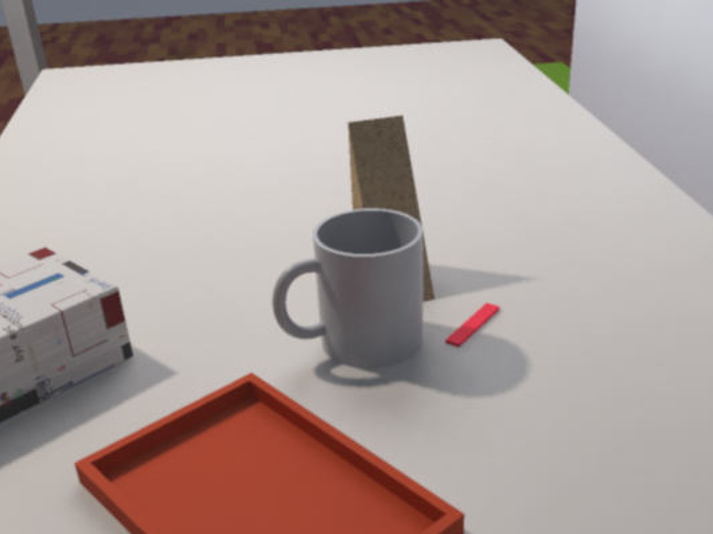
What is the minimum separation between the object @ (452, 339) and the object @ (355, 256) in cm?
1.7
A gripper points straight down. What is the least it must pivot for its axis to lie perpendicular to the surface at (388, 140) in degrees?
61
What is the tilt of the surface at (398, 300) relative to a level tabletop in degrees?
90
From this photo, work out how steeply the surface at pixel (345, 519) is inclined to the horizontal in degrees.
0
